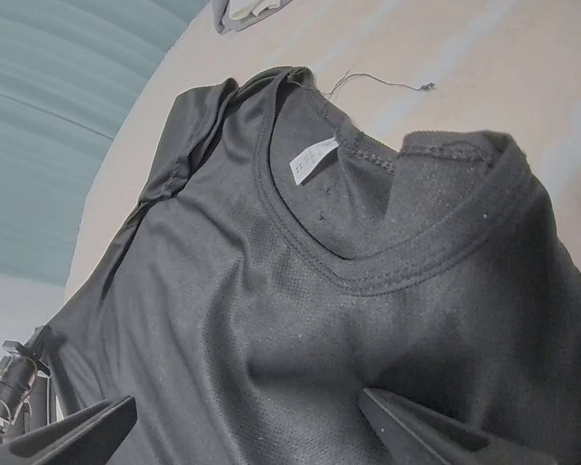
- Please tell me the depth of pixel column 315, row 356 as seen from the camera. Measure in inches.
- 3.8 inches
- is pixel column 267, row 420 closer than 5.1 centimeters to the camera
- No
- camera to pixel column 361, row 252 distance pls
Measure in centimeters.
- 10.3 centimeters
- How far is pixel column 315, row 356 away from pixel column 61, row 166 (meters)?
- 1.928 meters
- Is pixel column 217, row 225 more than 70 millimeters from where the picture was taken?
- Yes
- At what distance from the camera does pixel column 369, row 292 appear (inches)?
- 3.7 inches
